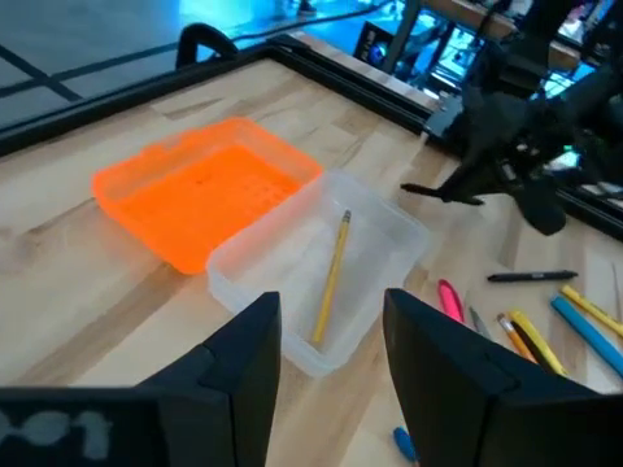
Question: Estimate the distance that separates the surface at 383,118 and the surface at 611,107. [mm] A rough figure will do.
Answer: 375 millimetres.

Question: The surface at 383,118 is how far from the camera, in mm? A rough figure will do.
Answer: 704 millimetres.

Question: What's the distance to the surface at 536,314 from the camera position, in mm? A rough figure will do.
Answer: 458 millimetres.

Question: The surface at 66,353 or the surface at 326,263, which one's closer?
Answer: The surface at 66,353.

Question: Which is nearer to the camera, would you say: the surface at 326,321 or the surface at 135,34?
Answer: The surface at 326,321.

